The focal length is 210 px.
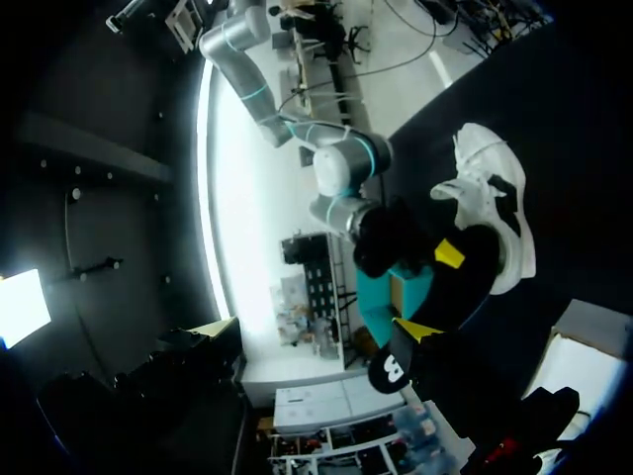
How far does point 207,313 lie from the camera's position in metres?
3.00

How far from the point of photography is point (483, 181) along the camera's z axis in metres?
0.22

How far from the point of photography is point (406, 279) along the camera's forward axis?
15.66 inches

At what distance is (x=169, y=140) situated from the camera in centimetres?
252.7

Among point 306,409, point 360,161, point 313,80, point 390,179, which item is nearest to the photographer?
point 360,161

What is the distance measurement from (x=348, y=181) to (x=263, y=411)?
14.151ft

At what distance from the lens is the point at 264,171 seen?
307.9cm

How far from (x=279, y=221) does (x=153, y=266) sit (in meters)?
2.10

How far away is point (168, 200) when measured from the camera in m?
2.66

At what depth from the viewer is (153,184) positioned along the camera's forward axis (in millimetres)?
2253

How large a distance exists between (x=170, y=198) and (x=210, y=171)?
0.81 meters

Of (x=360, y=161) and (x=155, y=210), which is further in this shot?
(x=155, y=210)

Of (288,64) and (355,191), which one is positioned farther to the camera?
(288,64)

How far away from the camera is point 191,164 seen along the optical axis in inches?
101.89

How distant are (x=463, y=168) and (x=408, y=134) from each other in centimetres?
33.1

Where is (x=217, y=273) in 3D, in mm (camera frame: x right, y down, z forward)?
(-1518, 454, 2874)

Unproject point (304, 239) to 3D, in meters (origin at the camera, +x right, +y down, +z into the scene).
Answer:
(-0.186, -0.049, 2.851)

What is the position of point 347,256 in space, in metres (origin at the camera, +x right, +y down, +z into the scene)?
(0.485, 0.216, 3.375)

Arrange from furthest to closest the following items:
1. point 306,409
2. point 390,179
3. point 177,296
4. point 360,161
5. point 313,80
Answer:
point 313,80
point 177,296
point 306,409
point 390,179
point 360,161

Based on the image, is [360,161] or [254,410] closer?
[360,161]

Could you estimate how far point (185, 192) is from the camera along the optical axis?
2.71 meters

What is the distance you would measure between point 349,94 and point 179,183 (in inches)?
117.21

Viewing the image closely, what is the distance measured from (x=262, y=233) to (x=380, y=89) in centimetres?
264.4
